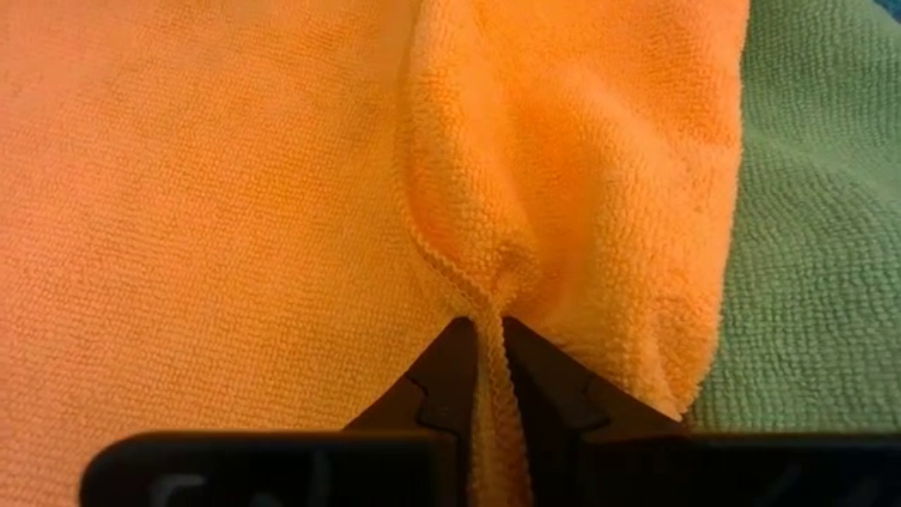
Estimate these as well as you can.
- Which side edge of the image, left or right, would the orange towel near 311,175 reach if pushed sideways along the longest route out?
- Right.
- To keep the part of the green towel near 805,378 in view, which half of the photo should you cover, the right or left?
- Left.
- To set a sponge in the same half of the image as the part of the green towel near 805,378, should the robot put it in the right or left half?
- Right.
